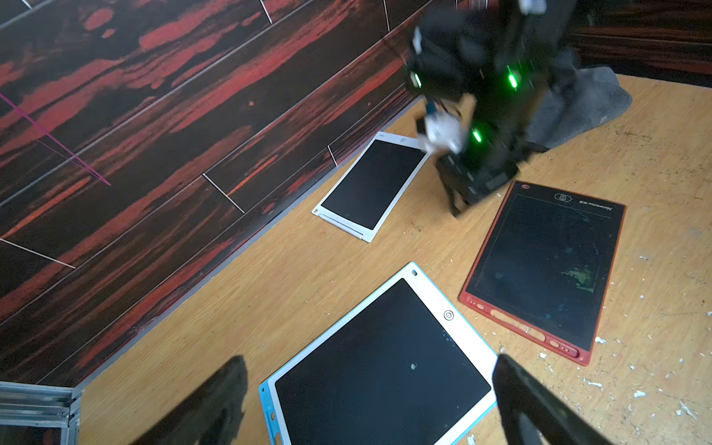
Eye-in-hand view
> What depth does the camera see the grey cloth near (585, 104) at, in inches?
About 16.4 in
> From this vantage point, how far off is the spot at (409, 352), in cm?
About 32.0 cm
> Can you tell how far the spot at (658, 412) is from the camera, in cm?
About 23.2 cm
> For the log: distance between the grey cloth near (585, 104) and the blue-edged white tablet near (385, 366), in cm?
About 50.5 cm
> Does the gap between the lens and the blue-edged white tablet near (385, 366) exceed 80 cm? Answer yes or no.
No
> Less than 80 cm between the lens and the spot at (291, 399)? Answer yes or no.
Yes
